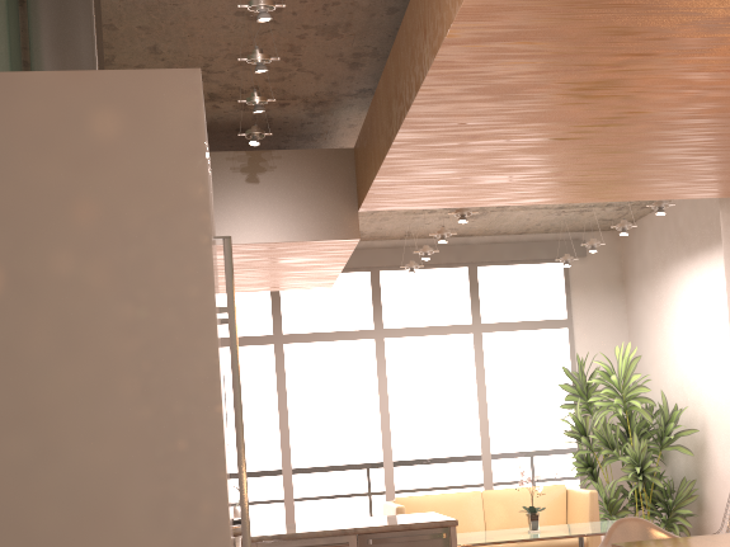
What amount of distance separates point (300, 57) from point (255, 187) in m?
1.17

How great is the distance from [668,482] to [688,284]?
1.82m

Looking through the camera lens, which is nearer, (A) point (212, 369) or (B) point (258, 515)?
(A) point (212, 369)

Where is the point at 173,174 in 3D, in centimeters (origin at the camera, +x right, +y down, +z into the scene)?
(-45, -23, 269)

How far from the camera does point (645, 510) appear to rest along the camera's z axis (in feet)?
37.2

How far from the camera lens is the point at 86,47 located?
179 inches

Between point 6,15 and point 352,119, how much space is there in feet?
10.5

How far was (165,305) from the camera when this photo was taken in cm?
264

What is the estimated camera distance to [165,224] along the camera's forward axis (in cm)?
267

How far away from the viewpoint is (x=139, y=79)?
8.90 feet

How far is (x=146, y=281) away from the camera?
8.66 ft

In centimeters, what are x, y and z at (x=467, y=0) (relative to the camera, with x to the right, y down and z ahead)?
(34, -89, 379)

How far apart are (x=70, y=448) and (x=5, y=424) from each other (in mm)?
152

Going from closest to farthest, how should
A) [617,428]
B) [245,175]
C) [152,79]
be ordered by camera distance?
[152,79], [245,175], [617,428]

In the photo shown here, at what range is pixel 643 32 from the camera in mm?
4183

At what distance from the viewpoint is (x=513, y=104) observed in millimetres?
4986

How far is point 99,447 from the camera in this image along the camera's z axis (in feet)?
8.43

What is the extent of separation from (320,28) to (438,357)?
20.4 feet

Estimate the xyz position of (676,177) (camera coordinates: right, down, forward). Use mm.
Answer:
(1835, -567, 6629)

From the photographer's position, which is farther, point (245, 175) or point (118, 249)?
point (245, 175)

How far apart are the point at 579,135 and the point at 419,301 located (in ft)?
19.8

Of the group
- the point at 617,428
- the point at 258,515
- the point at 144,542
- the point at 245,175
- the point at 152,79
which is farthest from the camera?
the point at 258,515
